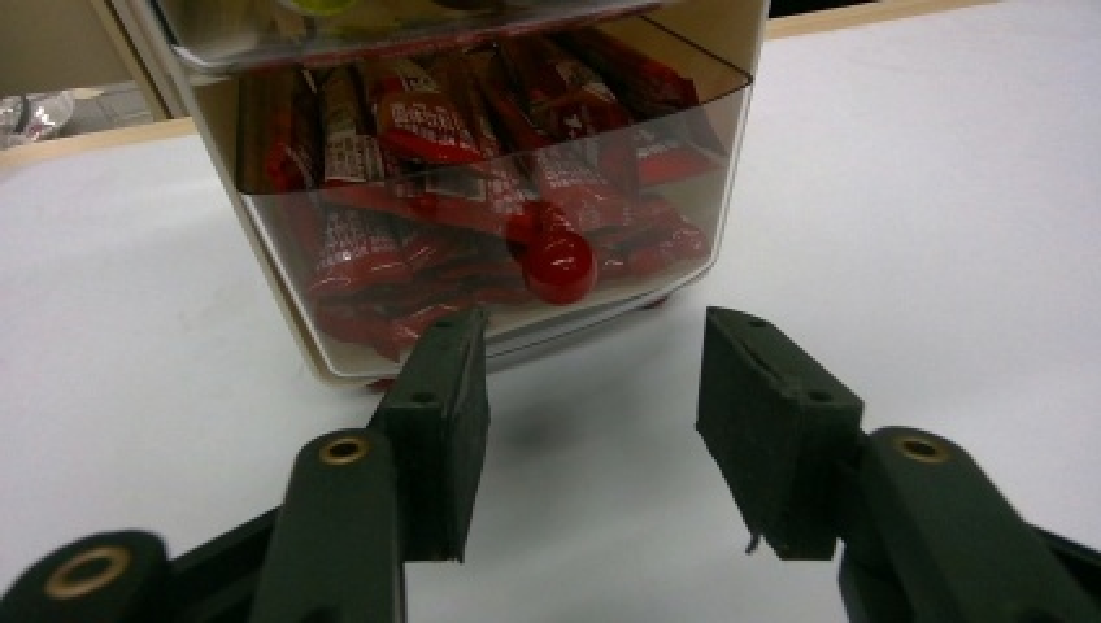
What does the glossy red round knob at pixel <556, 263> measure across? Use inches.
0.6 in
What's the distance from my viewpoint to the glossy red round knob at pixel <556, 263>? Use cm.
12.6 cm
